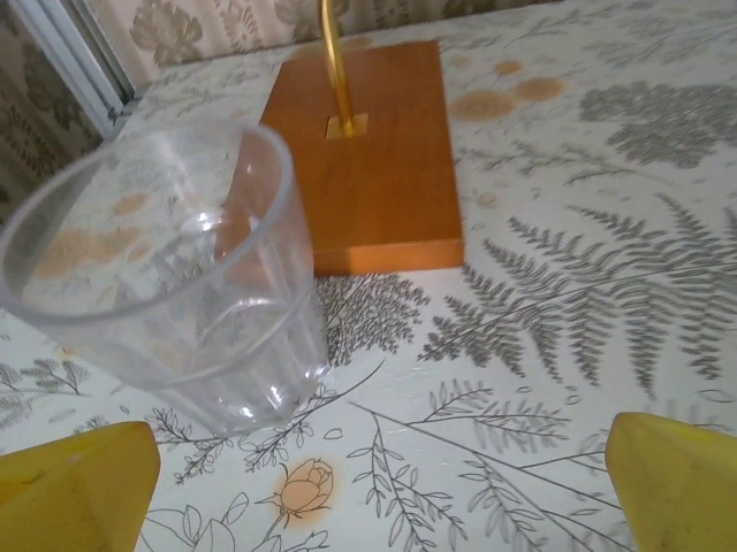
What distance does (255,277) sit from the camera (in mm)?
121

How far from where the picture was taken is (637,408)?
0.505 feet

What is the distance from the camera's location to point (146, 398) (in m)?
0.188

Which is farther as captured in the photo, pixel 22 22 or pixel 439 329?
pixel 22 22

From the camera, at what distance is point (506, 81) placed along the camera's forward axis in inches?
12.25

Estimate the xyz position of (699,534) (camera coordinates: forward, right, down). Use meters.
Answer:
(0.069, 0.051, 0.040)

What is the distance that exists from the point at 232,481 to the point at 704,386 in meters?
0.170

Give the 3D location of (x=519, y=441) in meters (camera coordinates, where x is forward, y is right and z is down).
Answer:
(0.153, 0.051, 0.057)

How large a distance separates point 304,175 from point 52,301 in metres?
0.143

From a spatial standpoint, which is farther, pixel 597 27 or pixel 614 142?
pixel 597 27

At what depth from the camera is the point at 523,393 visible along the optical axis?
16.4 cm

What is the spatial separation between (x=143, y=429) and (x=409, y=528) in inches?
3.59

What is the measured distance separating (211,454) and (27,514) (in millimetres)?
109

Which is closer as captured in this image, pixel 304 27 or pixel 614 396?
pixel 614 396

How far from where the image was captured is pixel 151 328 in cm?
10.6

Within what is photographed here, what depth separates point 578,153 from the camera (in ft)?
0.814

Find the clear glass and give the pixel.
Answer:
(174, 277)

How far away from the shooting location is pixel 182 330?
11.2cm
